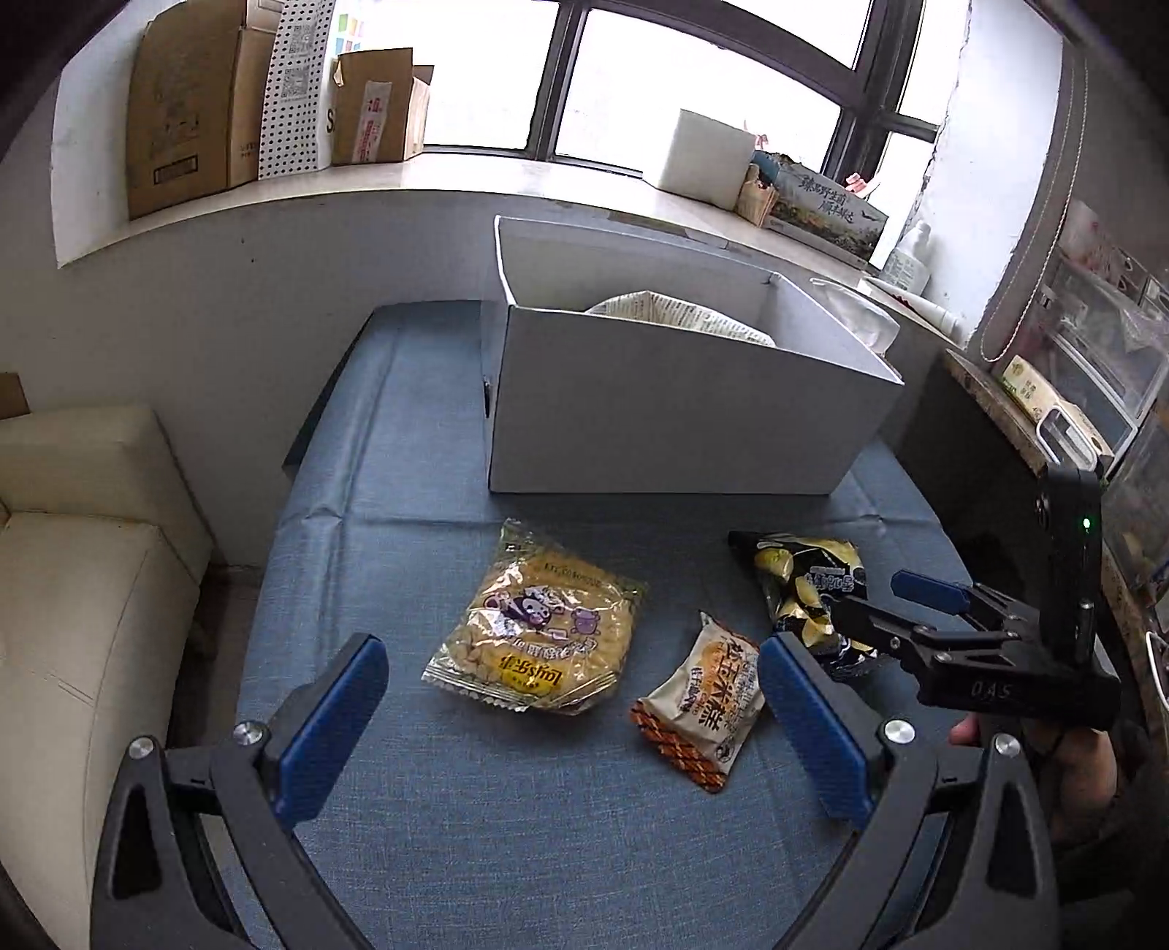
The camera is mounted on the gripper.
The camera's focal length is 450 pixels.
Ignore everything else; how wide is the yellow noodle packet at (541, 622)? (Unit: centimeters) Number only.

7.6

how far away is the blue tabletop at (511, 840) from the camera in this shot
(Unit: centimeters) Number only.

14.5

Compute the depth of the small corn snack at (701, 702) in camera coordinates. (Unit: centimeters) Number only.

18.5

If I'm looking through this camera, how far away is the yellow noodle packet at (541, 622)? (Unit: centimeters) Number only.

19.9

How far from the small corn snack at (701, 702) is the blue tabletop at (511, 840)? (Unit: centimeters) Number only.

10.4

